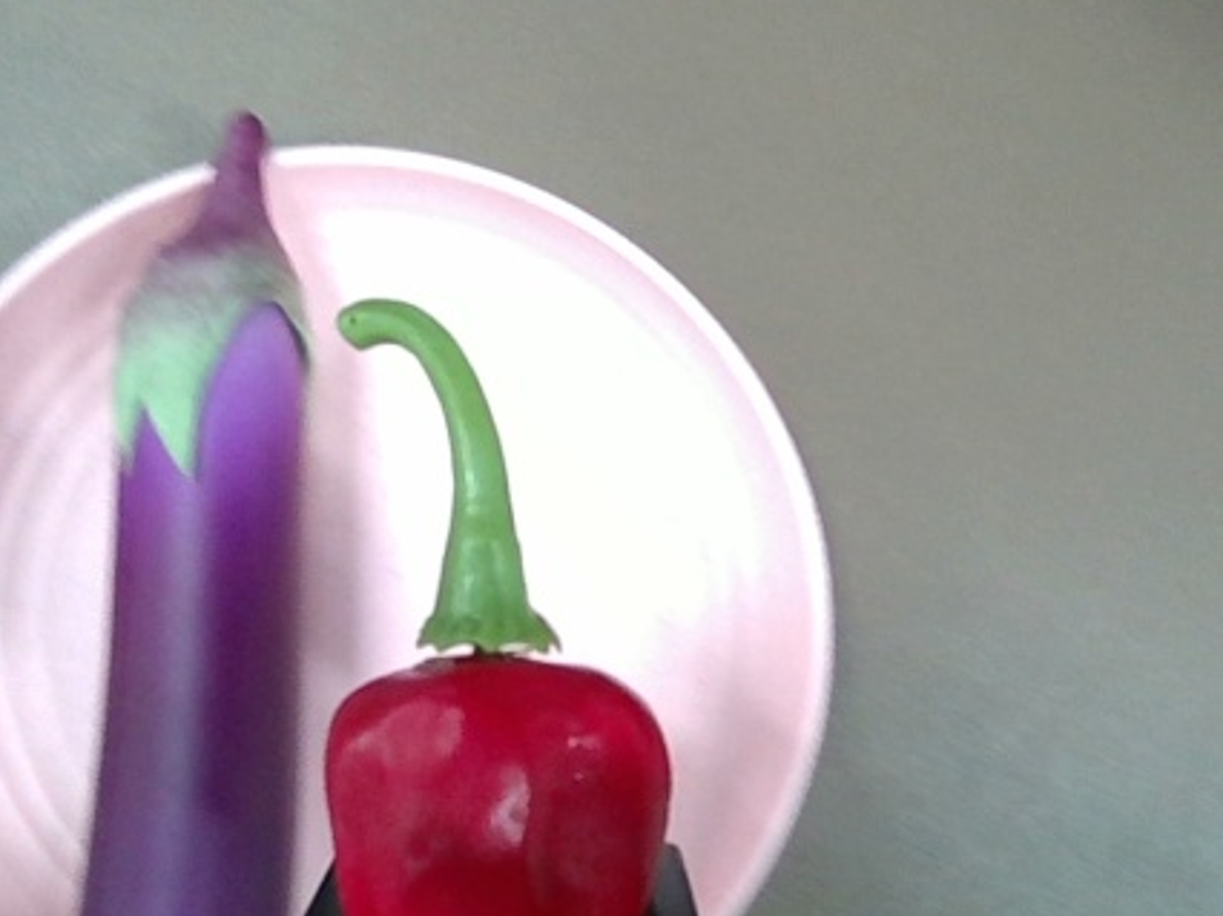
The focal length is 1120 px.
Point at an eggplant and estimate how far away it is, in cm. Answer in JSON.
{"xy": [202, 659], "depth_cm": 20.3}
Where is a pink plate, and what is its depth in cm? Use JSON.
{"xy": [759, 547], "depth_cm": 24.0}
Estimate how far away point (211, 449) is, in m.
0.203
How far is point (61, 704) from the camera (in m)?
0.245
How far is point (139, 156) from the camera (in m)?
0.251
